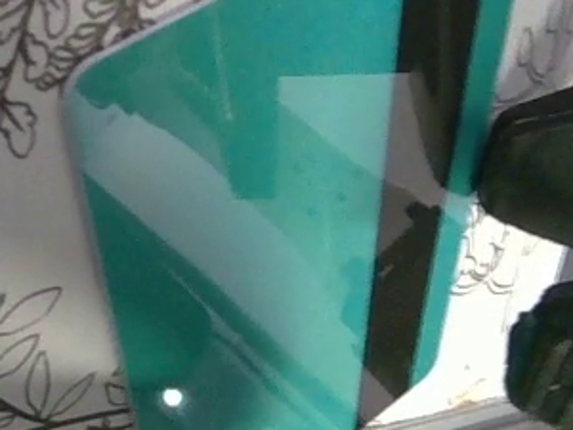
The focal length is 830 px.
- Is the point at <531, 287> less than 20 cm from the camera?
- Yes.
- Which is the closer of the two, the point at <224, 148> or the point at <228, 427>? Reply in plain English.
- The closer one is the point at <224, 148>.
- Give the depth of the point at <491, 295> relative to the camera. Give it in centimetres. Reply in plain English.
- About 14.2 cm.
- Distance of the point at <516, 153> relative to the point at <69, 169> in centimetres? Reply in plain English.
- Roughly 6.2 cm in a straight line.
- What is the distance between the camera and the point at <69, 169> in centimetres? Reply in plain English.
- I'd estimate 6.2 cm.
